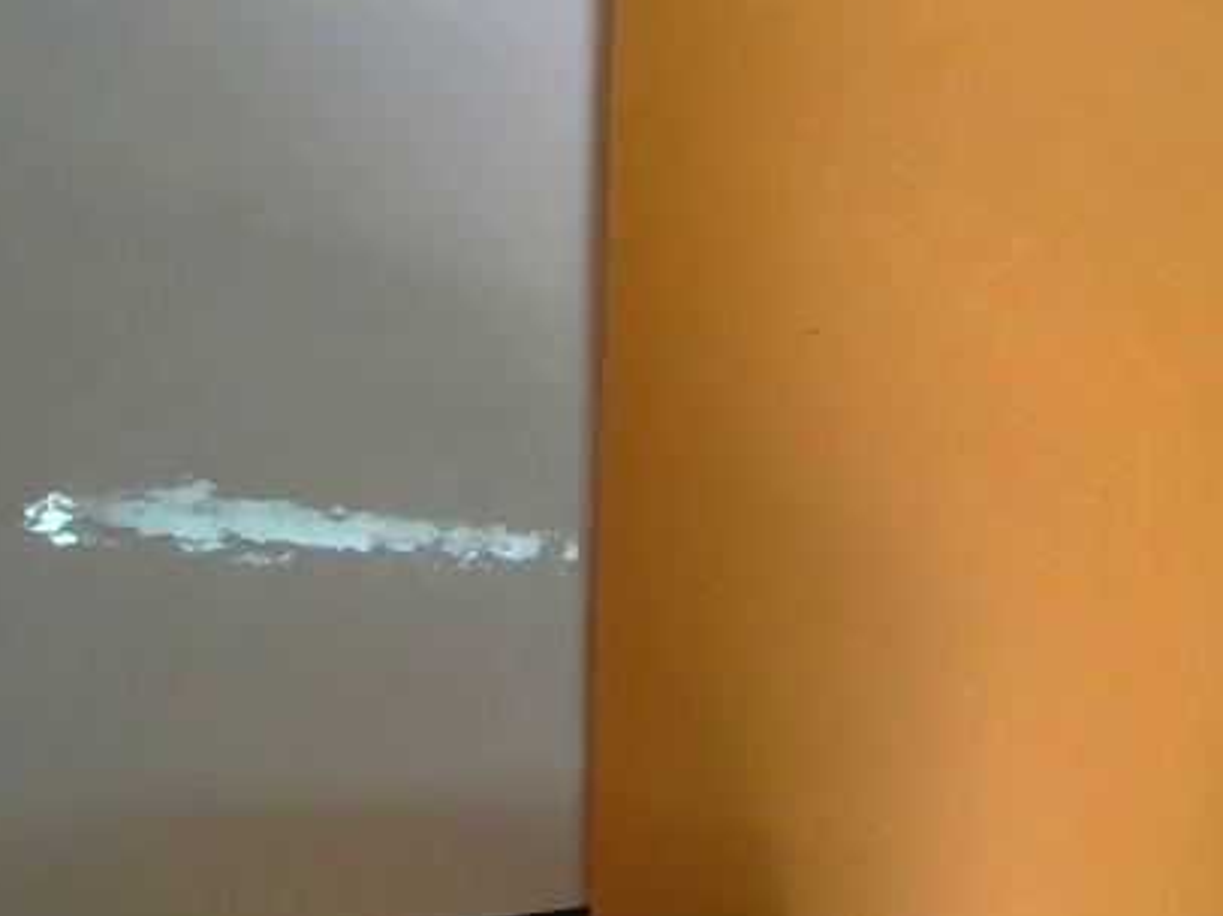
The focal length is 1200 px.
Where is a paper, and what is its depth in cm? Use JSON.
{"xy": [1031, 456], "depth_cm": 11.5}
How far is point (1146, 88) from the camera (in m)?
0.116
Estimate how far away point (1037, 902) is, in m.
0.127
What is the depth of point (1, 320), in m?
0.063
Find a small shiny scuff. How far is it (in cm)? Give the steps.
Position in the image: (308, 522)
Edge pixels: (25, 504), (577, 554)
Size in pixels = sqrt((577 - 25)^2 + (554 - 504)^2) = 554 px
True size: about 3.5 cm
Distance from the camera = focal length * true size / size in pixels = 1200 * 3.5 / 554 = 7.6 cm
